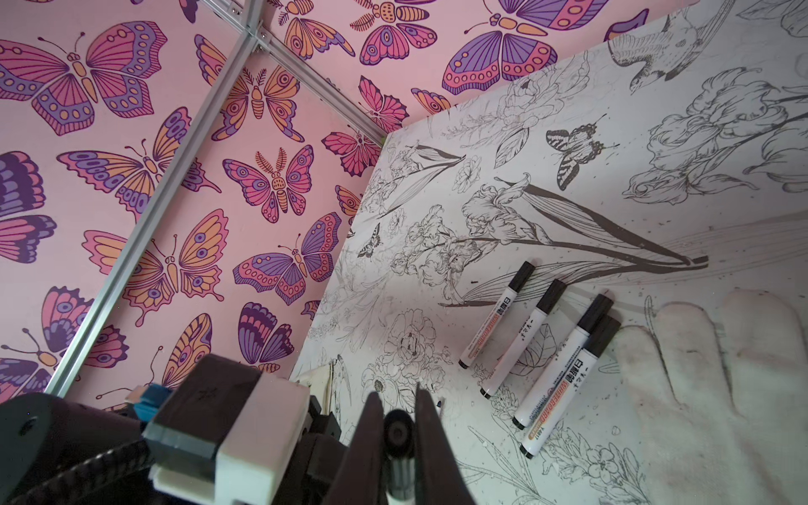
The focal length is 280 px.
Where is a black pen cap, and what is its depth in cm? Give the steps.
Location: (556, 288)
Endpoints: (542, 310), (562, 281)
Size in pixels = √((562 − 542)² + (310 − 281)²) = 35 px
Real size ≈ 3.4 cm
Depth = focal length × real size / size in pixels = 280 × 3.4 / 35 = 27.2 cm
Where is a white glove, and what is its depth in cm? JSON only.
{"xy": [725, 425], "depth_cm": 18.4}
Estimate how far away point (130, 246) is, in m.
0.546
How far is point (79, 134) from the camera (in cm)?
51.8
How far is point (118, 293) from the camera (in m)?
0.545
